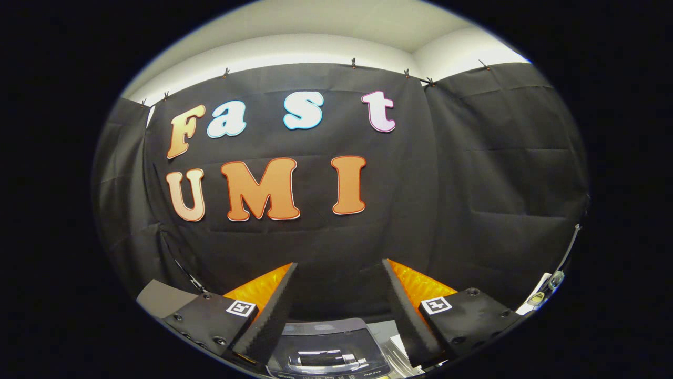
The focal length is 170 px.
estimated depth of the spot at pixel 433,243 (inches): 36.8
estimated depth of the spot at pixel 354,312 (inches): 36.7
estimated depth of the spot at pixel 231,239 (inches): 30.0
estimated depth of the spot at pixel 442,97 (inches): 30.2
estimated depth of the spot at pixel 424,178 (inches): 35.2
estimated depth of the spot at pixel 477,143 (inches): 25.5
